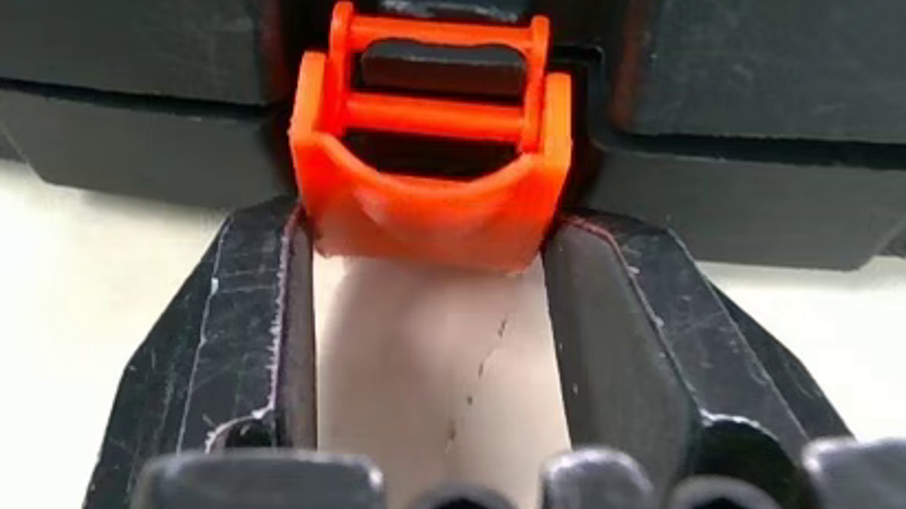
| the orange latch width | 1.1 inches |
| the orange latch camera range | 3.5 inches |
